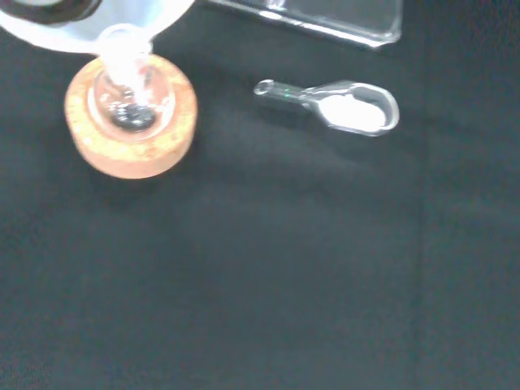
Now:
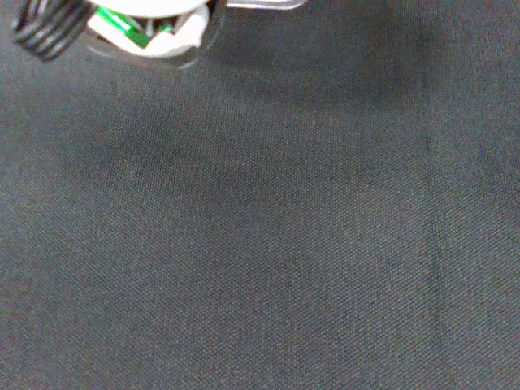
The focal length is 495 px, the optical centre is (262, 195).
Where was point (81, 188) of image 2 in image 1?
[293, 202]
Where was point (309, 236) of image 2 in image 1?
[380, 232]
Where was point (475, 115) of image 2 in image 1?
[443, 191]
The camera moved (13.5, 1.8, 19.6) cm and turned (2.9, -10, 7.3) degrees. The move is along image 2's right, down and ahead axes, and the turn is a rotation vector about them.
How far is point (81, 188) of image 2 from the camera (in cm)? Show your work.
Match in image 1: (293, 202)
Lens distortion: small
Corrected for the turn = (293, 202) rotated by (-2.9, 10, -7.3) degrees = (384, 218)
Disparity in x = 384 − 81 = 303 px
Pixels from centre = 384 − 262 = 122 px
Depth = (focal length × move right − pixels from centre × move ahead) / disparity = (495 × 13.5 − 122 × 19.6) / 303 = (6682.5 − 2391.2) / 303 = 4291.3 / 303 = 14.2 cm
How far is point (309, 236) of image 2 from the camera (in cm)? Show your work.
Match in image 1: (380, 232)
Lens distortion: small
Corrected for the turn = (380, 232) rotated by (-2.9, 10, -7.3) degrees = (483, 238)
Disparity in x = 483 − 309 = 174 px
Pixels from centre = 483 − 262 = 221 px
Depth = (focal length × move right − pixels from centre × move ahead) / disparity = (495 × 13.5 − 221 × 19.6) / 174 = (6682.5 − 4331.6) / 174 = 2350.9 / 174 = 13.5 cm
